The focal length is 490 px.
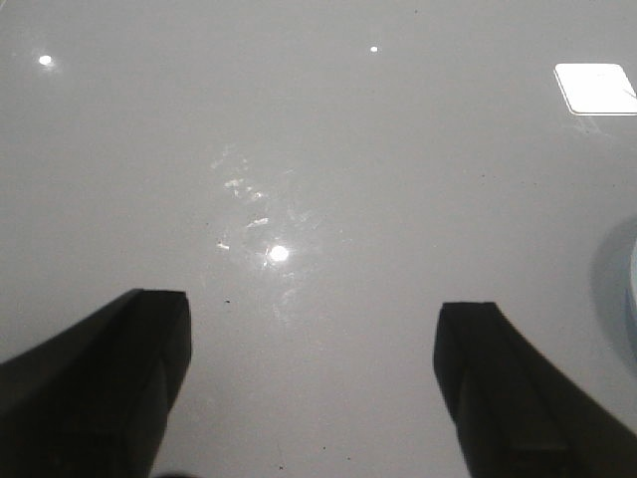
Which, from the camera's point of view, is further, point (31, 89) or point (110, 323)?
point (31, 89)

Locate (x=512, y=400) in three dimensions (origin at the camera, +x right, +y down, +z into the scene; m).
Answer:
(0.031, 0.029, 0.078)

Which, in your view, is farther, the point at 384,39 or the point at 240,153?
the point at 384,39

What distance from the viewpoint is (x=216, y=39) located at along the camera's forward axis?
516 millimetres

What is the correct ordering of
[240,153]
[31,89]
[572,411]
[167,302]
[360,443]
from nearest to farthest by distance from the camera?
[572,411] → [167,302] → [360,443] → [240,153] → [31,89]

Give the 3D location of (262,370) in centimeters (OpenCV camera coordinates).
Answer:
(-3.7, 10.1, 32.1)

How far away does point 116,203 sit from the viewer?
1.296ft

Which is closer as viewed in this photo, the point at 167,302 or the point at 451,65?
the point at 167,302

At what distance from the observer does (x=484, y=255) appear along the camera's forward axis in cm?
37.1

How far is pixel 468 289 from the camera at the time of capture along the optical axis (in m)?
0.355

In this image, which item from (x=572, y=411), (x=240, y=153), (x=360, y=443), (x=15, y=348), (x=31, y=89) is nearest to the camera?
(x=572, y=411)

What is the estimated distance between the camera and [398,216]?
0.391 meters

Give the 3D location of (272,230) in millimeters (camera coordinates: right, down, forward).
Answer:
(-37, 11, 382)

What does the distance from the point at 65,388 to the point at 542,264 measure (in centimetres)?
35.8

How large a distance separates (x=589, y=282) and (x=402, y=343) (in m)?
0.148

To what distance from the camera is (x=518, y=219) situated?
1.279 ft

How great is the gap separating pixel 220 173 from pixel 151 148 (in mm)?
69

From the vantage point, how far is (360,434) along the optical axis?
0.300 metres

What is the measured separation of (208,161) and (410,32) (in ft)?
0.872

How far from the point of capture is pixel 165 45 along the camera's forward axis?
0.509 meters

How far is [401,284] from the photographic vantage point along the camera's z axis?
35.7 cm

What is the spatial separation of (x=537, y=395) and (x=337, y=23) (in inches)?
20.21

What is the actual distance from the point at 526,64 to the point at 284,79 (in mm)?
245
